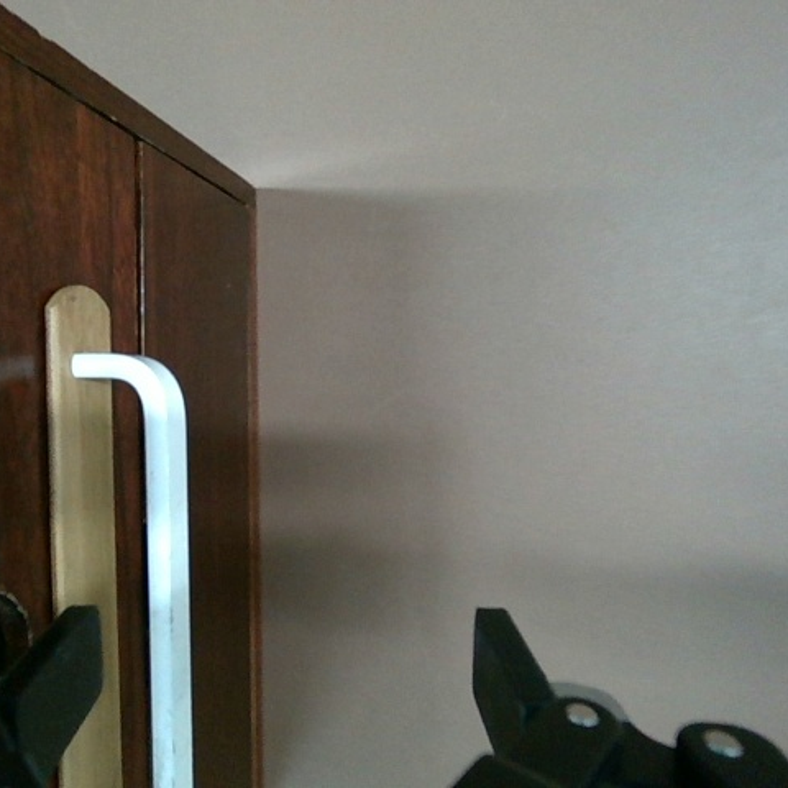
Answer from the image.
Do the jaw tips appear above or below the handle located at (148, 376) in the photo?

below

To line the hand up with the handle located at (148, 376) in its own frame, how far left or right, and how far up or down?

left by 0.041 m; up by 0.067 m

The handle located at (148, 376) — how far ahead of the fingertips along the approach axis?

about 0.026 m

